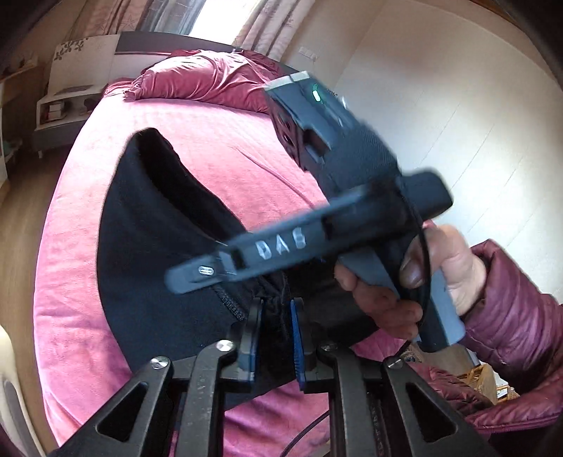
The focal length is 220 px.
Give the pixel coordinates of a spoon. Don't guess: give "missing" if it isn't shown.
missing
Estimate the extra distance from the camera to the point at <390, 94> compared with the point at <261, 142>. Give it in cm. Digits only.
78.5
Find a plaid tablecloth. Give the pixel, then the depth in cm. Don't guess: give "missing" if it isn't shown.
missing
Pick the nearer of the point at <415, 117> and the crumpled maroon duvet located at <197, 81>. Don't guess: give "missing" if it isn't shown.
crumpled maroon duvet located at <197, 81>
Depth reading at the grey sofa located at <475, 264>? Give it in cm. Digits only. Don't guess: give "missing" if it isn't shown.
missing
